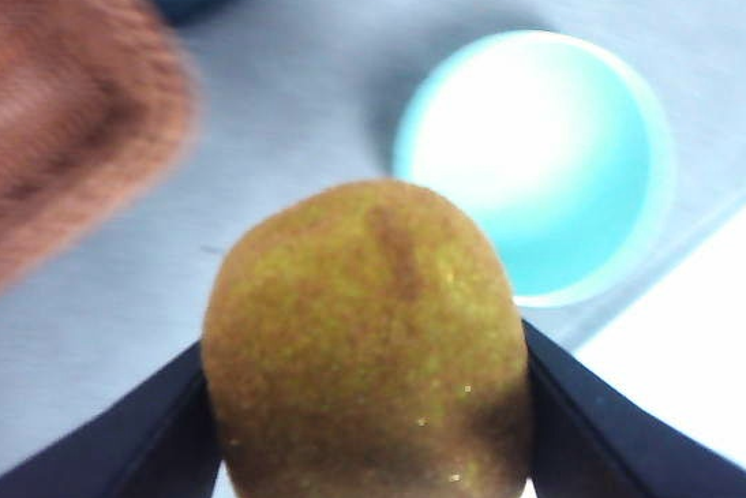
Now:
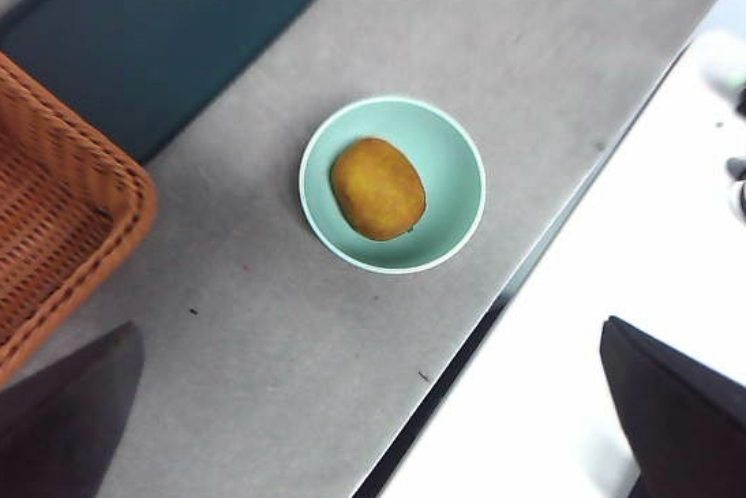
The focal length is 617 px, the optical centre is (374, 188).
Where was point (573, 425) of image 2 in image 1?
hidden
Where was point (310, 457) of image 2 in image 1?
hidden
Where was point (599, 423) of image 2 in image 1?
hidden
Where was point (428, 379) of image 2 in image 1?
hidden
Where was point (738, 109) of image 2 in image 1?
out of view
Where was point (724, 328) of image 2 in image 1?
out of view
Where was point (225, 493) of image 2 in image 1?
hidden
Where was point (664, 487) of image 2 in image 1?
on the gripper
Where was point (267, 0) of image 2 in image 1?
out of view
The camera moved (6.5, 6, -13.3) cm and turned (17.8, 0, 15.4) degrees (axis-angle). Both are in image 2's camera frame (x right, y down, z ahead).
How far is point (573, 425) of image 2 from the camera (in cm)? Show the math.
Match in image 1: hidden, so can't triangulate
Depth by eye ≈ 40.3 cm
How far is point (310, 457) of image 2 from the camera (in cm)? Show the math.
Match in image 1: hidden, so can't triangulate
Depth by eye ≈ 38.7 cm
